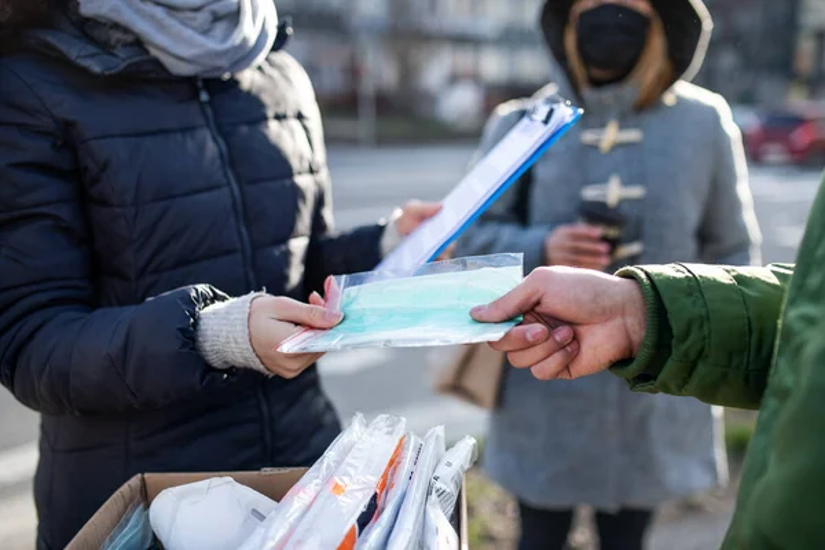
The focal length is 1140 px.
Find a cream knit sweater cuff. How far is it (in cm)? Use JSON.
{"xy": [227, 334], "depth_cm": 102.7}
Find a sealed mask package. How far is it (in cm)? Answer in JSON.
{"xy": [415, 307], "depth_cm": 97.9}
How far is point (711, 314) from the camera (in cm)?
104.7
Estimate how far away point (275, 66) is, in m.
1.267
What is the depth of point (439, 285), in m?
0.996
